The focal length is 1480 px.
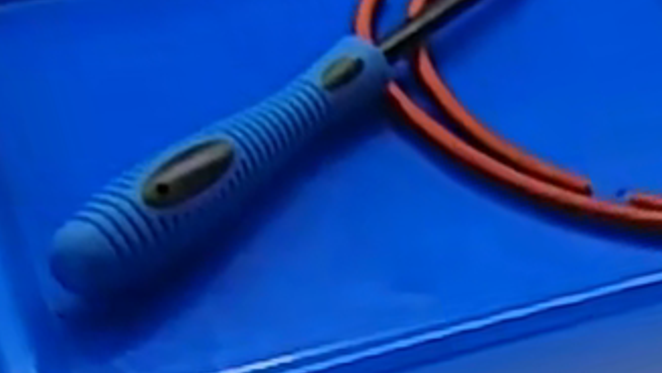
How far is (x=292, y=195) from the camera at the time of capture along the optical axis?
468mm

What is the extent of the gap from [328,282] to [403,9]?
152 millimetres

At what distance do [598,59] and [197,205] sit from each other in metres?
0.180

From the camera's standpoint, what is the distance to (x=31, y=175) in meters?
0.537

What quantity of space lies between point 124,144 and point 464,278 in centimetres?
17.8

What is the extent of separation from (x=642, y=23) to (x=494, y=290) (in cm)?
15.8

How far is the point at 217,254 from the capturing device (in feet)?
1.442

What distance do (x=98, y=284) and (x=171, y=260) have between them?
2.2 cm

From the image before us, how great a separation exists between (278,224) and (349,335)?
0.050 meters

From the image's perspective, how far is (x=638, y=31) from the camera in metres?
0.550

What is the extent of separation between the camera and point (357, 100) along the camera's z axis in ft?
1.591

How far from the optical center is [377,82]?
1.617 ft

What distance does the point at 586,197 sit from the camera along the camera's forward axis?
0.466 m

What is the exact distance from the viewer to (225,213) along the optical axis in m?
0.442

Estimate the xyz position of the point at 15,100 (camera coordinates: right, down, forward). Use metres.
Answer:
(-0.113, -0.031, 0.542)

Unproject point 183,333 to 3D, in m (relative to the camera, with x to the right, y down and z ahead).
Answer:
(-0.042, 0.042, 0.422)

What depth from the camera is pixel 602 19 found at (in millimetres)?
554

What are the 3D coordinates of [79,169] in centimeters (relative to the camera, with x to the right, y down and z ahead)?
(-9.2, -0.6, 55.2)
